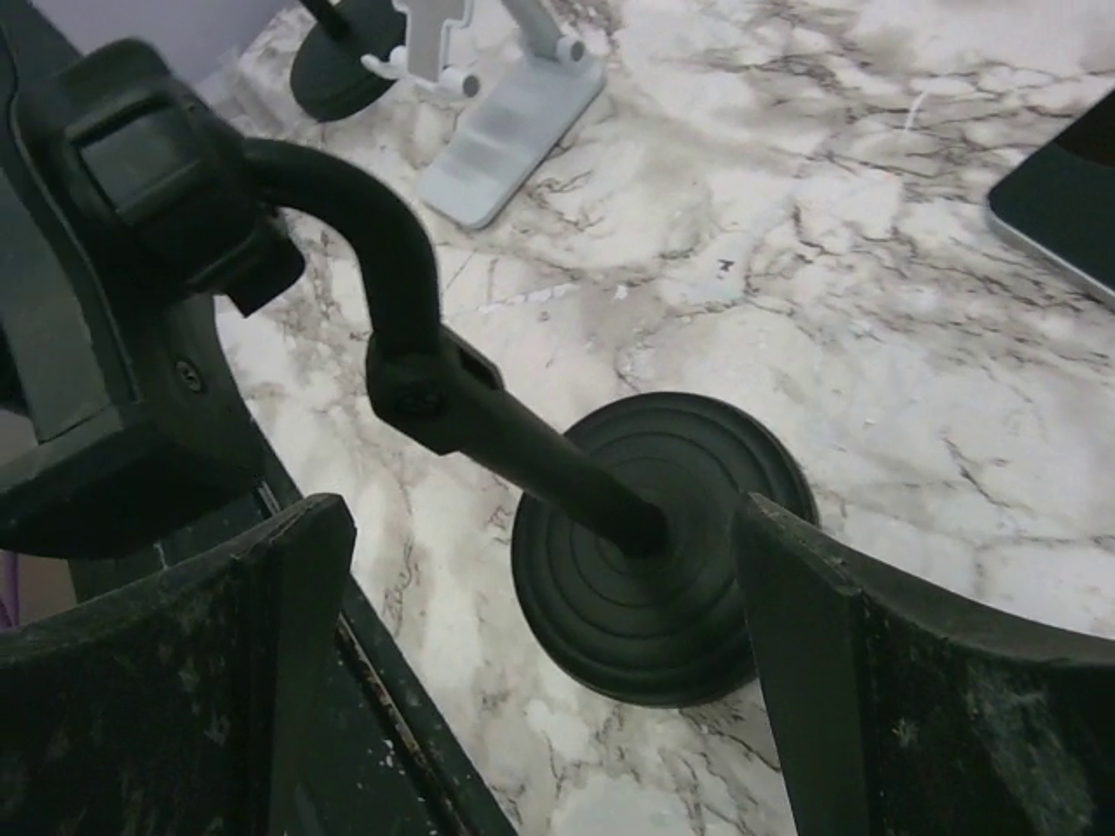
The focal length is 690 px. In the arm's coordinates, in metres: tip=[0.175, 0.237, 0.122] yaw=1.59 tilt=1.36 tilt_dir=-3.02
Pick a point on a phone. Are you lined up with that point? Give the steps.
Phone: at (1051, 208)
Spot straight below the gripper: (672, 598)
Gap right in the picture: about 0.140 m
Gap up in the picture: about 0.115 m
Picture right, in the arm's axes = (cos(yaw), sin(yaw)) = (cos(1.59), sin(1.59)) = (-0.019, 1.000)
Picture up, in the arm's axes = (-sin(yaw), cos(yaw)) = (-1.000, -0.019)
Move = gap right * picture right + gap up * picture up = 0.140 * (-0.019, 1.000) + 0.115 * (-1.000, -0.019) = (-0.118, 0.138) m
Goal = tip + move = (0.175, 0.237) + (-0.118, 0.138) = (0.057, 0.375) m
Length of the move = sqrt((-0.118)^2 + 0.138^2) = 0.182 m
Lined up (within 0.02 m)? 0.182 >= 0.02, so no
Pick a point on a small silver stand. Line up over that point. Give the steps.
Small silver stand: at (500, 140)
Spot straight below the gripper: (672, 598)
Gap right in the picture: about -0.074 m
Gap up in the picture: about 0.249 m
Picture right, in the arm's axes = (cos(yaw), sin(yaw)) = (cos(1.59), sin(1.59)) = (-0.019, 1.000)
Picture up, in the arm's axes = (-sin(yaw), cos(yaw)) = (-1.000, -0.019)
Move = gap right * picture right + gap up * picture up = -0.074 * (-0.019, 1.000) + 0.249 * (-1.000, -0.019) = (-0.248, -0.079) m
Goal = tip + move = (0.175, 0.237) + (-0.248, -0.079) = (-0.073, 0.158) m
Length of the move = sqrt((-0.248)^2 + (-0.079)^2) = 0.260 m
Lined up already (within 0.02 m)? 0.260 >= 0.02, so no
